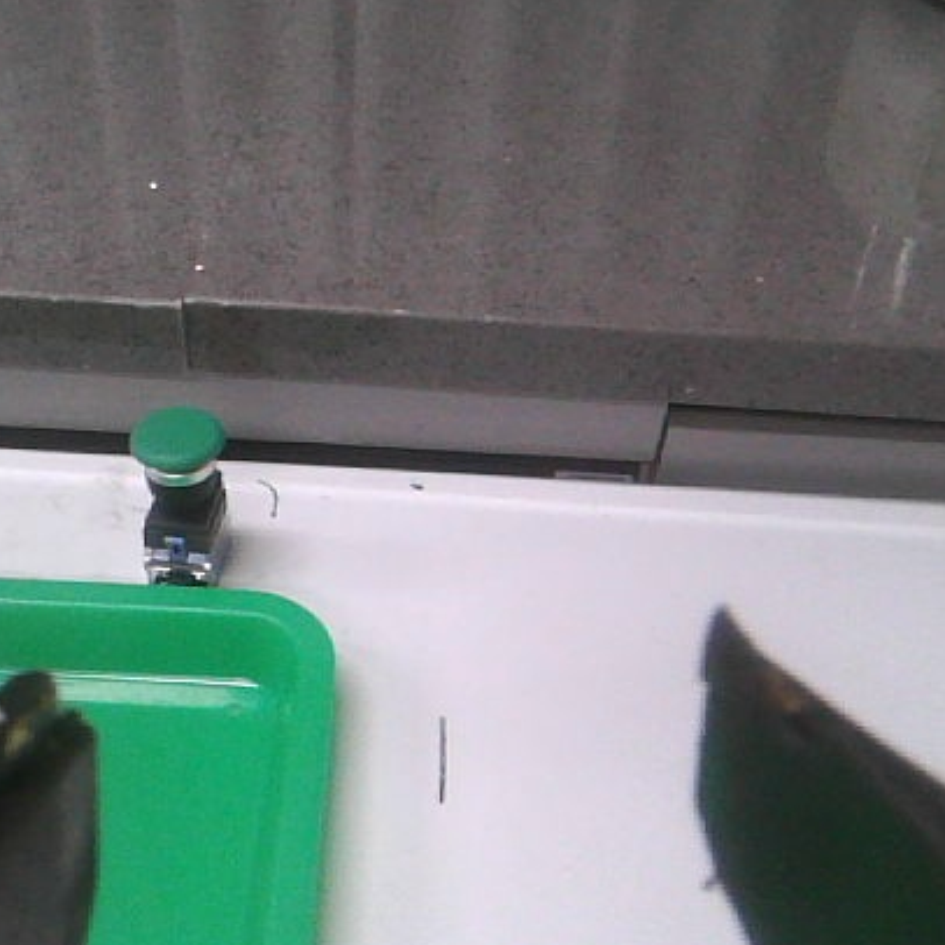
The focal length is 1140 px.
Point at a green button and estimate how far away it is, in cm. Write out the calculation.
Location: (173, 441)
Edge pixels: (131, 441), (224, 441)
Size in pixels = 224 - 131 = 93 px
Actual size: about 3.7 cm
Distance from the camera = focal length * actual size / size in pixels = 1140 * 3.7 / 93 = 45.4 cm
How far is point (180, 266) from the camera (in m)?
0.534
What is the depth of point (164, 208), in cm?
57.6
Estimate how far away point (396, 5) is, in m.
0.823
